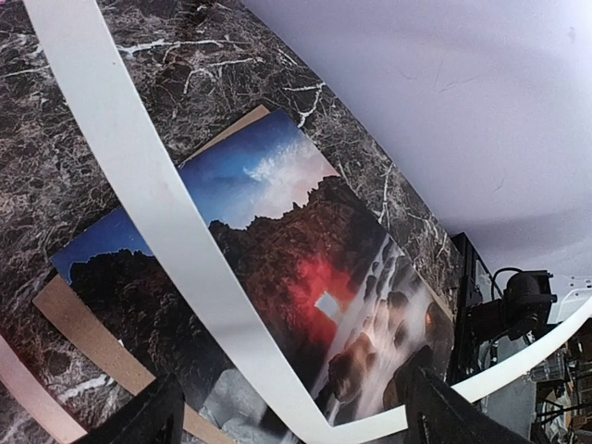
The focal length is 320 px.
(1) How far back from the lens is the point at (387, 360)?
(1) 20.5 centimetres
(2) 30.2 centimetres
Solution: 2
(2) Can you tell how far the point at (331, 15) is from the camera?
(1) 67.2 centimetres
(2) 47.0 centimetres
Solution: 2
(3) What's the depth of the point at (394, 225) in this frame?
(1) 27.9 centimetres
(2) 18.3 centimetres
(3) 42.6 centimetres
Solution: 3
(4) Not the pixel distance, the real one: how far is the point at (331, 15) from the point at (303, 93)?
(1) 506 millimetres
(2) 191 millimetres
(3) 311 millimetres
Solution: 2
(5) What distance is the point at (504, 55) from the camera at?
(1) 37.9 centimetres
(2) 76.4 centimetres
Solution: 1
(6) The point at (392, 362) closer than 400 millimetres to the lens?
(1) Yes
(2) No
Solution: 1
